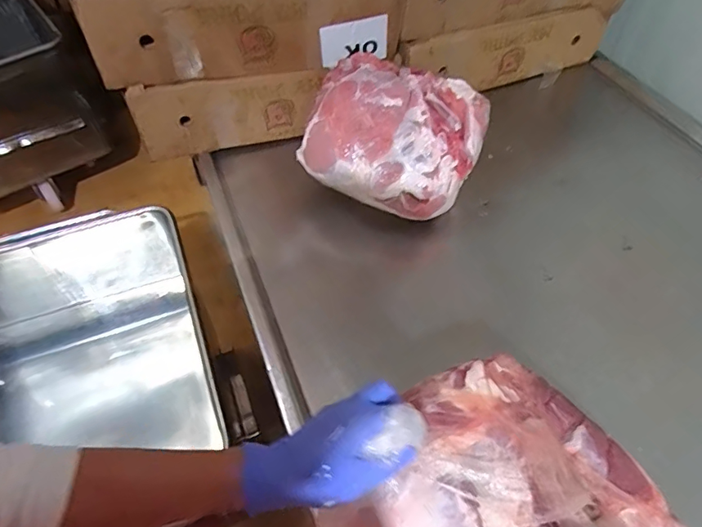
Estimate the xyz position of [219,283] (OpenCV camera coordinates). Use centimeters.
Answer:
(-50.3, 7.5, 182.7)

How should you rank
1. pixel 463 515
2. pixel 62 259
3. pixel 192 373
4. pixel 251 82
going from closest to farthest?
pixel 463 515, pixel 251 82, pixel 62 259, pixel 192 373

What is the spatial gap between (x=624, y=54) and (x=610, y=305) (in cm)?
88.5

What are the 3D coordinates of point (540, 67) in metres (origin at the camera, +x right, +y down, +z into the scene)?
(0.485, -0.502, 1.221)

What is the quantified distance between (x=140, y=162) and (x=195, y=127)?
1.307 m

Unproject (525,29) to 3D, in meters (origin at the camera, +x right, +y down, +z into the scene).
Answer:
(0.418, -0.561, 1.141)

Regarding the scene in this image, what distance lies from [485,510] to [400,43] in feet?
3.041

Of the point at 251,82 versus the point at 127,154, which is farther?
the point at 127,154

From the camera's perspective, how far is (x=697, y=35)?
1239mm

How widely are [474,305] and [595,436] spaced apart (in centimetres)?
34.9

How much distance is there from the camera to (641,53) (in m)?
1.332

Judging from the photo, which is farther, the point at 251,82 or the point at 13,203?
the point at 13,203

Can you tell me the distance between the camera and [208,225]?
1.985 m

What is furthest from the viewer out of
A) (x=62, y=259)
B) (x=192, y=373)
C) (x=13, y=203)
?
(x=13, y=203)

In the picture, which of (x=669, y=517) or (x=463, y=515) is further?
(x=669, y=517)

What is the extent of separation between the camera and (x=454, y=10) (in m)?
1.045

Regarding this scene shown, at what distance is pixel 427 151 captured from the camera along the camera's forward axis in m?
0.862

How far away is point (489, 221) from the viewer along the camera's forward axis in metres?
0.971

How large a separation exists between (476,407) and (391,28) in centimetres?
76.4

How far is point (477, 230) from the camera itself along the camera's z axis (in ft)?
3.134

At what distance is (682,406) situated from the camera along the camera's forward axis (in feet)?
2.520

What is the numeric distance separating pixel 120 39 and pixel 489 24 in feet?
2.590

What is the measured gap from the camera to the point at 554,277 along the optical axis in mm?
893
